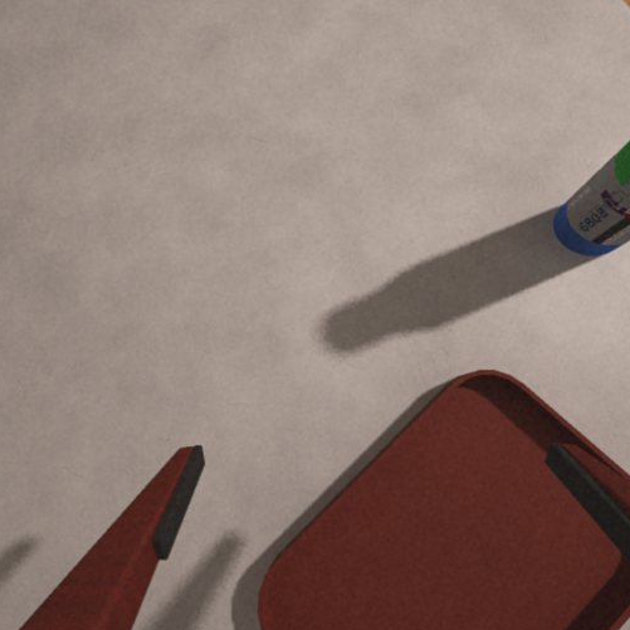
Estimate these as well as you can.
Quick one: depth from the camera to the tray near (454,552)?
Approximately 18.0 centimetres.

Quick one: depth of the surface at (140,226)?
Approximately 26.5 centimetres.

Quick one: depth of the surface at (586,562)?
Approximately 17.3 centimetres.

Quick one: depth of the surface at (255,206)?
Approximately 25.8 centimetres.

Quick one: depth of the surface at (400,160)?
Approximately 25.5 centimetres.

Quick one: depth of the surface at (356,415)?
Approximately 20.8 centimetres.

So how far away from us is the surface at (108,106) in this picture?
Around 30.5 centimetres.

